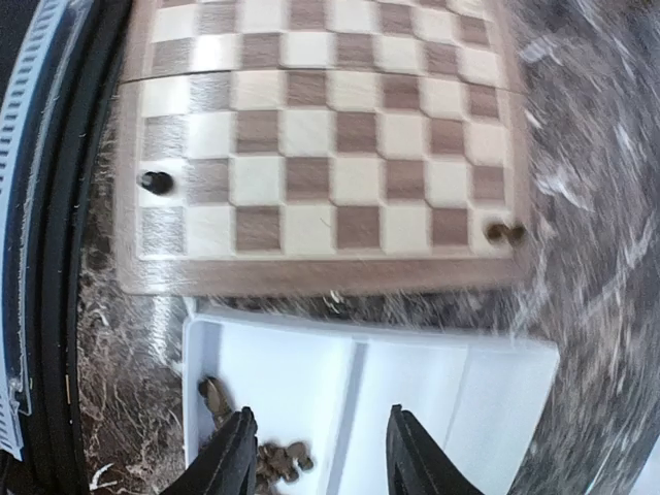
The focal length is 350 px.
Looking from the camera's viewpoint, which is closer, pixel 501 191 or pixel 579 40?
pixel 501 191

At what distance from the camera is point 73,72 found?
0.702ft

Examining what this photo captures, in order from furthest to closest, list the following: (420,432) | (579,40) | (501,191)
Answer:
(579,40) → (501,191) → (420,432)

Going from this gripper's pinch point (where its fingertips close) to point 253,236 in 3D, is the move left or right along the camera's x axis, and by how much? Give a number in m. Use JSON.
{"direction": "left", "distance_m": 0.041}

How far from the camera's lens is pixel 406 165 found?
0.702ft

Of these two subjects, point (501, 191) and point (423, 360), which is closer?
point (501, 191)

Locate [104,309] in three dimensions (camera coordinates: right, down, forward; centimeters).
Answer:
(-16.3, 4.6, 23.0)

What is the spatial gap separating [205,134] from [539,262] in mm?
268

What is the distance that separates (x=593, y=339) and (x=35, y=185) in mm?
512

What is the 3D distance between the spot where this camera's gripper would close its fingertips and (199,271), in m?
0.143

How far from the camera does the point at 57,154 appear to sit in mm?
219

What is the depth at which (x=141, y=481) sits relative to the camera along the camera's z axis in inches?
9.48

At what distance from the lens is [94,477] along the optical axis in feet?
0.779

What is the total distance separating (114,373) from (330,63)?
0.276m

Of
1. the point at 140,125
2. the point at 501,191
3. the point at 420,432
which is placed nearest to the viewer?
the point at 420,432

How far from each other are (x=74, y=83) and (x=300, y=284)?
0.793ft

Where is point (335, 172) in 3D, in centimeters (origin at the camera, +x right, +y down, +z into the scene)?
(0.9, -4.6, 21.1)

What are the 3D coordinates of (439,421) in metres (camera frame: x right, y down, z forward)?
(0.096, 0.139, 0.251)

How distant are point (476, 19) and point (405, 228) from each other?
173mm

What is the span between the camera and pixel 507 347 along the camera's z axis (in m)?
0.248

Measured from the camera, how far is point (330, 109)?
0.683 feet

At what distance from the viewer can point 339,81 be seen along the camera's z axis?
207mm

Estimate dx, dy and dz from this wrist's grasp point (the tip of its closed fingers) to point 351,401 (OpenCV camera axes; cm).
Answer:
(2.2, 6.1, 15.1)

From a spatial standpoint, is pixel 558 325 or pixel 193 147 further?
pixel 558 325

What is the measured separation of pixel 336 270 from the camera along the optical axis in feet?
0.708

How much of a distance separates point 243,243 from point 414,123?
0.432 ft

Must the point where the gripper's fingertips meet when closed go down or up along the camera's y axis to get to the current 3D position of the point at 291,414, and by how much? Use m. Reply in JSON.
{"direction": "down", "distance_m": 0.071}
